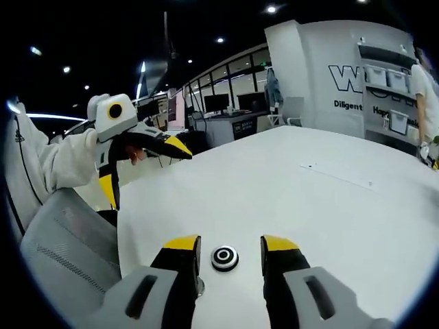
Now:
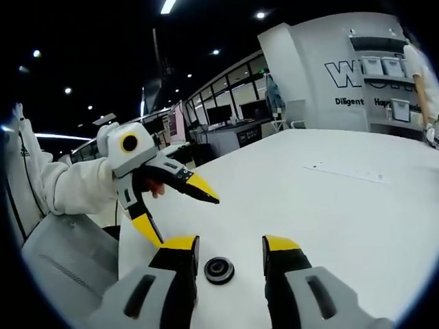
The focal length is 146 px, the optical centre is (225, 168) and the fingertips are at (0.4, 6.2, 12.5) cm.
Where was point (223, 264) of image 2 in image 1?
[229, 253]
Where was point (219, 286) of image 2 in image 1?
[224, 274]
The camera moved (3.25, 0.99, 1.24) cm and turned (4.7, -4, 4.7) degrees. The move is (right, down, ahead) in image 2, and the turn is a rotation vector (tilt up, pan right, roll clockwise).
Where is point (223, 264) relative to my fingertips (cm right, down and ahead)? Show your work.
Same point in image 1: (229, 253)
Lens distortion: large, but it has little effect on this depth
Without the rotation = (229, 253) rotated by (-4.7, 4, -4.7) degrees = (248, 269)
Shift in x = 248 - 223 = 25 px
Pixels from centre = 248 - 225 = 23 px
Depth = (focal length * move right - pixels from centre * move ahead) / shift = (146 * 3.25 - 23 * 1.24) / 25 = (474.5 - 28.52) / 25 = 445.98 / 25 = 17.8 cm
Right of the camera ~ -0.2 cm
Down from the camera ~ 13.9 cm
From the fingertips = (right, down, depth) - fingertips = (-0.2, 13.9, 17.8) - (0.4, 6.2, 12.5) = (-0.6, 7.7, 5.3) cm
Is that point where the fingertips would close? no
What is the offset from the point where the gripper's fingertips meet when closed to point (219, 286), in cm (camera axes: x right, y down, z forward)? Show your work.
Same point in image 1: (224, 274)
Lens distortion: too large to triangulate
Depth ~ 15.3 cm
Right of the camera ~ -0.9 cm
Down from the camera ~ 16.4 cm
From the fingertips = (right, down, depth) - fingertips = (-0.9, 16.4, 15.3) - (0.4, 6.2, 12.5) = (-1.3, 10.2, 2.8) cm
Is that point where the fingertips would close? no
